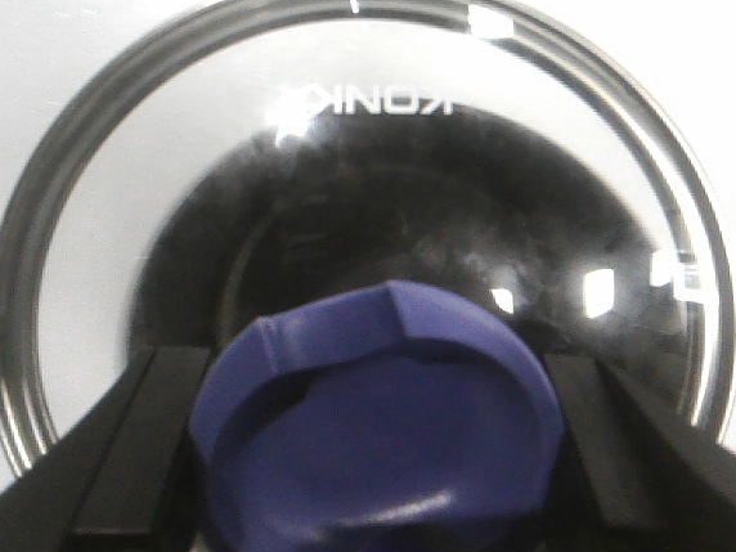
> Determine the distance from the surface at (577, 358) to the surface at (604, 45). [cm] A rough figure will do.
21
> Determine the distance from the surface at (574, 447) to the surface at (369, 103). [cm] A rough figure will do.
13
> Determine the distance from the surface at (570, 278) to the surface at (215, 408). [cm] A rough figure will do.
13
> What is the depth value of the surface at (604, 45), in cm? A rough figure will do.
27
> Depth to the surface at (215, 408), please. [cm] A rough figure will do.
9
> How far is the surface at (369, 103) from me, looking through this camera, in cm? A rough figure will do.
19
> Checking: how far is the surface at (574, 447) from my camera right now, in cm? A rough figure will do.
9
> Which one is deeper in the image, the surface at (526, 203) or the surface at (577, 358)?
surface at (526, 203)
